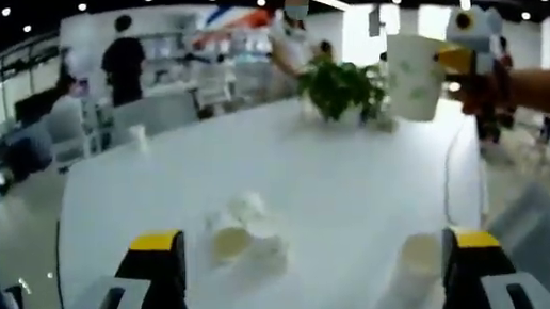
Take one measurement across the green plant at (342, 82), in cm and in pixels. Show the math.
Physical size ~ 23.0 cm
Endpoints: (336, 119), (346, 62)
Size in the image = sqrt((346 - 336)**2 + (119 - 62)**2) = 58 px
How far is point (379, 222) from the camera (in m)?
0.412
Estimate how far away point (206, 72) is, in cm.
267.2
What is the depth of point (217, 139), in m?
0.837
